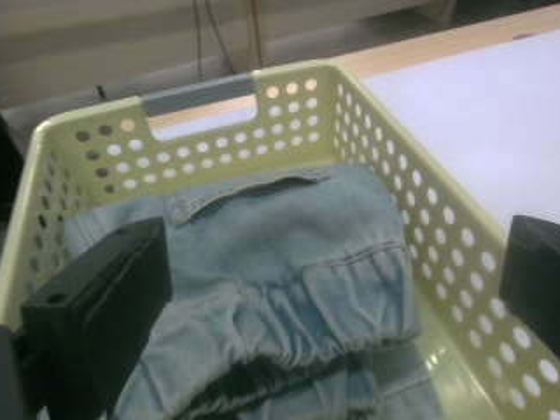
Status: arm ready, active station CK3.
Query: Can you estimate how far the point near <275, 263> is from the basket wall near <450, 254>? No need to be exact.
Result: 9 cm.
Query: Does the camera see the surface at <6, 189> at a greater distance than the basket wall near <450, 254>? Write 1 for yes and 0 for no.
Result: 1
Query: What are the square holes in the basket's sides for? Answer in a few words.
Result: The holes are round, not square.
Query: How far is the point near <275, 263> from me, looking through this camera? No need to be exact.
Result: 20 cm.
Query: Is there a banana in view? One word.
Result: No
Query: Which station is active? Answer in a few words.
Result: Station CK3
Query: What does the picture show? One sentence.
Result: Blue denim clothing lies in a green plastic basket with round holes, between two dark gripper fingers.
